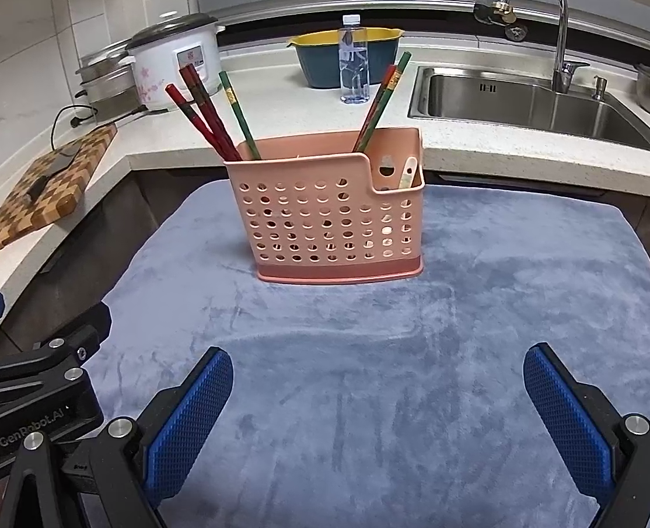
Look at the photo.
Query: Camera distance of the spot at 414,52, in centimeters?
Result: It's roughly 87.9 cm from the lens.
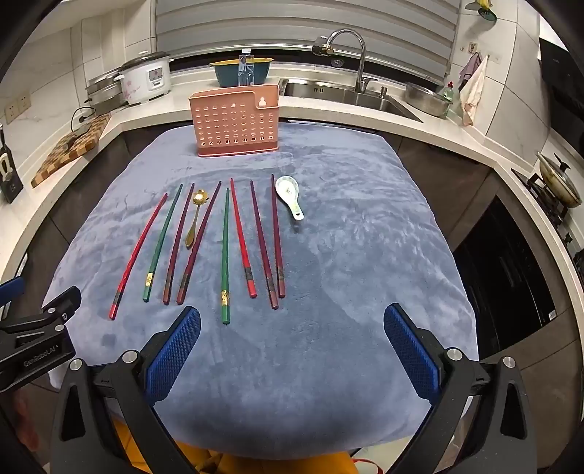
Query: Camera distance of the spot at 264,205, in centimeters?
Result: It's roughly 35.4 cm from the lens.
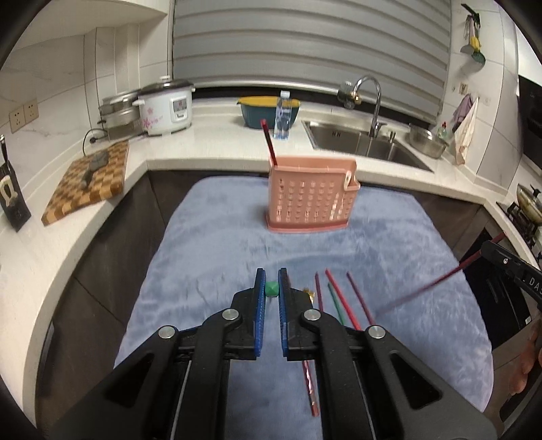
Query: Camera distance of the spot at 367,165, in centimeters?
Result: It's roughly 63.2 cm from the lens.
